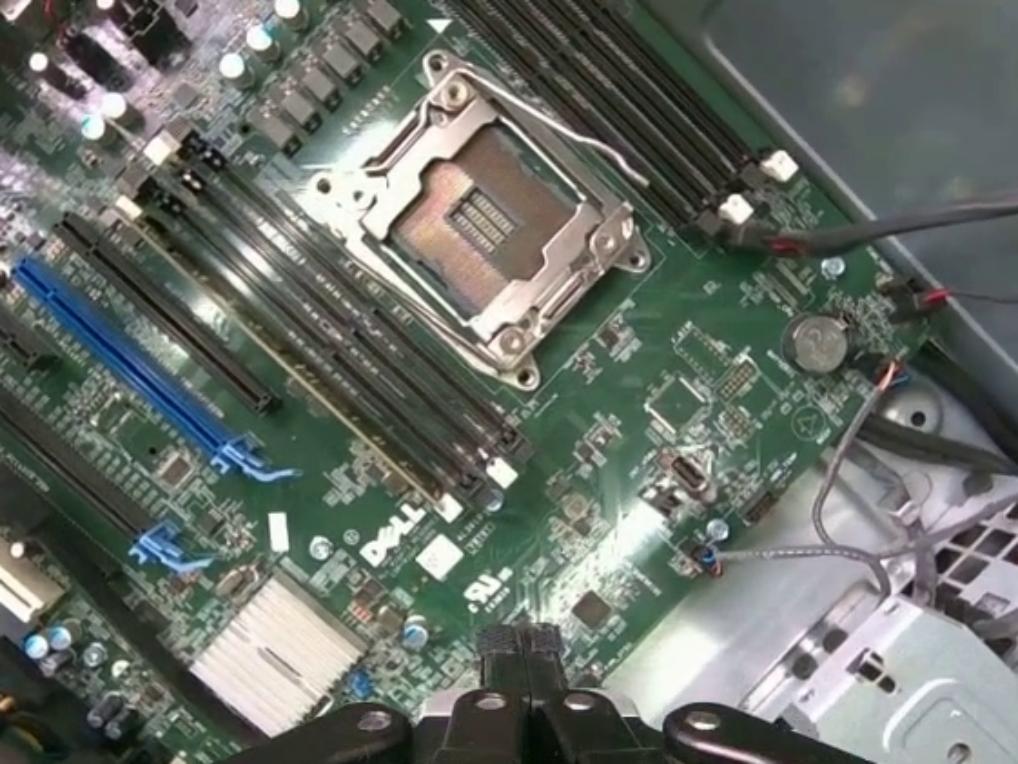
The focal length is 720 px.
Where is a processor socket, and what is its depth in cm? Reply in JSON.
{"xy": [478, 216], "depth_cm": 24.3}
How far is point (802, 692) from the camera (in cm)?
18.9
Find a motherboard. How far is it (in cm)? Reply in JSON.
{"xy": [345, 343], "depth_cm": 24.5}
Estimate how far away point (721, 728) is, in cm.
10.1
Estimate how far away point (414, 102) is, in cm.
24.0
